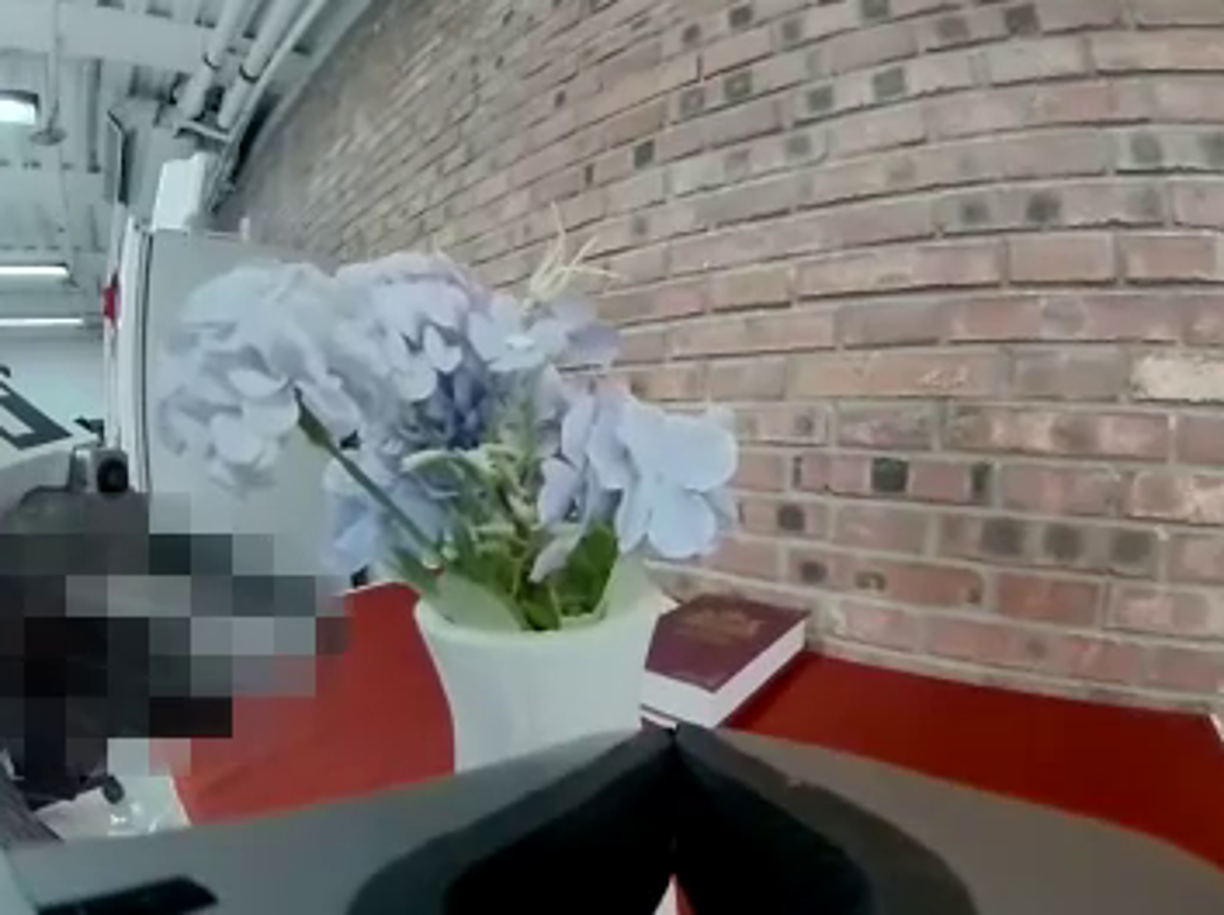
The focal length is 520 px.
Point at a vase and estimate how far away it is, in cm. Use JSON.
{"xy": [518, 691], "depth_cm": 14.5}
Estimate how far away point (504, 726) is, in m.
0.149
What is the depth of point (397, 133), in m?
1.134
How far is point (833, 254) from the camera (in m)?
0.575
